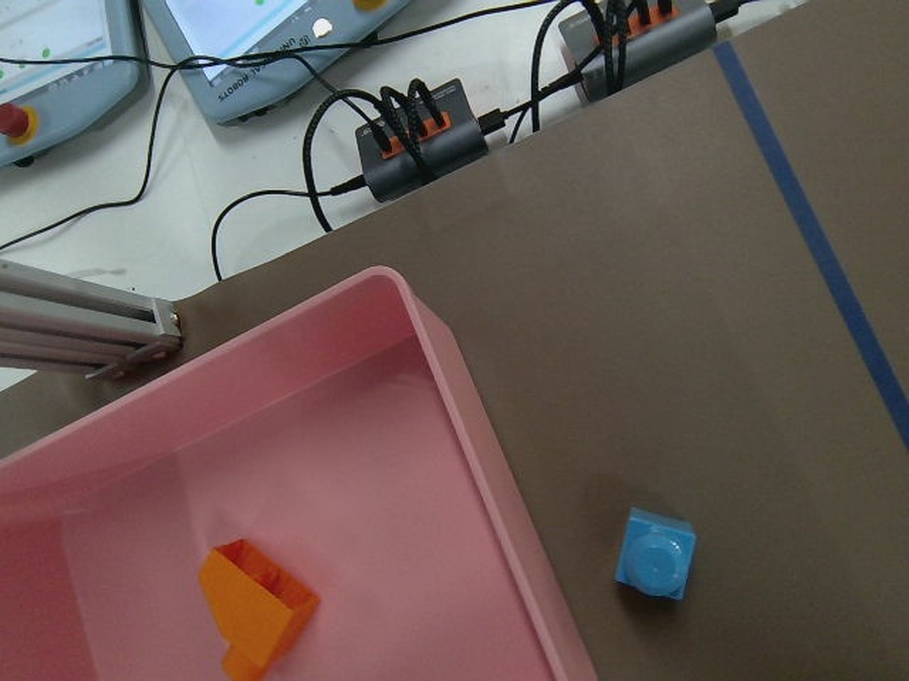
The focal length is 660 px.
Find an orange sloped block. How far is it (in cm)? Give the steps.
Location: (263, 609)
Opposite edges: (201, 580), (289, 648)
Apparent span = √((289 - 201)² + (648 - 580)²) = 111 px
Physical span ≈ 6.3 cm
Distance = focal length × physical span / apparent span = 660 × 6.3 / 111 = 37.5 cm
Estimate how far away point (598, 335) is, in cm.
36.7
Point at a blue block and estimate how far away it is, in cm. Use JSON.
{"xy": [658, 546], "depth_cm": 29.3}
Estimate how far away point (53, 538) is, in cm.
43.8
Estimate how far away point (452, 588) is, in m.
0.369
